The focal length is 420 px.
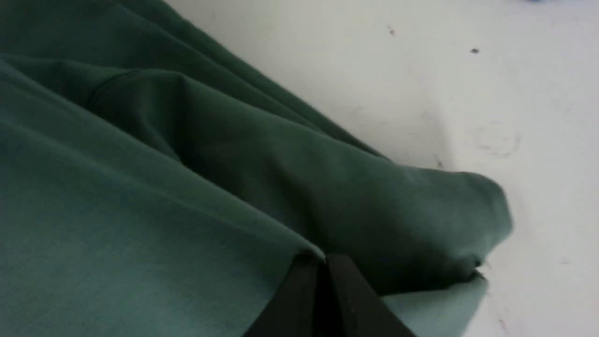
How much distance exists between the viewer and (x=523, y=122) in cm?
22.9

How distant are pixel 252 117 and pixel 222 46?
0.055 metres

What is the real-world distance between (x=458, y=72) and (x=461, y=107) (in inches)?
0.83

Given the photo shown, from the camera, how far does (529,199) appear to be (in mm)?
216

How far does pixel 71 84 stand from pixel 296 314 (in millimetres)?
167

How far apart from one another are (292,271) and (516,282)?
146mm

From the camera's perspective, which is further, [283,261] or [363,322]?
[283,261]

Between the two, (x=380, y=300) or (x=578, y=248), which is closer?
(x=380, y=300)

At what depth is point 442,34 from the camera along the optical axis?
0.793 feet

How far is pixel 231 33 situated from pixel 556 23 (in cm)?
19.0

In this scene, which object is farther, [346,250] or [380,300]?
[346,250]

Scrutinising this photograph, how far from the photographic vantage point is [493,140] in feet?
0.737

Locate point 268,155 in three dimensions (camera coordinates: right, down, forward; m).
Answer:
(-0.018, -0.009, 0.188)

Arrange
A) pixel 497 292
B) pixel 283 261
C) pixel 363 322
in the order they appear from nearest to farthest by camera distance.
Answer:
pixel 363 322 < pixel 283 261 < pixel 497 292

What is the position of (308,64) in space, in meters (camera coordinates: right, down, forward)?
(0.000, -0.060, 0.228)

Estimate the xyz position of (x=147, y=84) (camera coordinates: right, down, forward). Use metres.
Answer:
(-0.072, -0.041, 0.191)

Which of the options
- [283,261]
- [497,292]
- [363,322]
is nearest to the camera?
[363,322]

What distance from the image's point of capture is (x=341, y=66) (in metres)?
0.230

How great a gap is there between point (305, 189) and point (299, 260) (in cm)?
7.8

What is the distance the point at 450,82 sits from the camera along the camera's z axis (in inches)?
9.16

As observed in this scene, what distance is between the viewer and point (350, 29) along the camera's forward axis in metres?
0.237

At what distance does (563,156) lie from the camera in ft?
0.739

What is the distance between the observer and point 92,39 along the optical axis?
0.214 m
